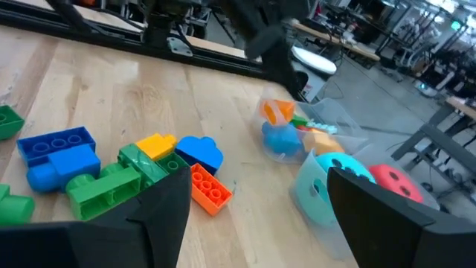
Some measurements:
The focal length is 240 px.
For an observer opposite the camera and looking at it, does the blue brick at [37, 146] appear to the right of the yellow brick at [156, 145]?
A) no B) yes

B

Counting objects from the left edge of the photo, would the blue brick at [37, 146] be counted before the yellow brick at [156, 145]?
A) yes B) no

A

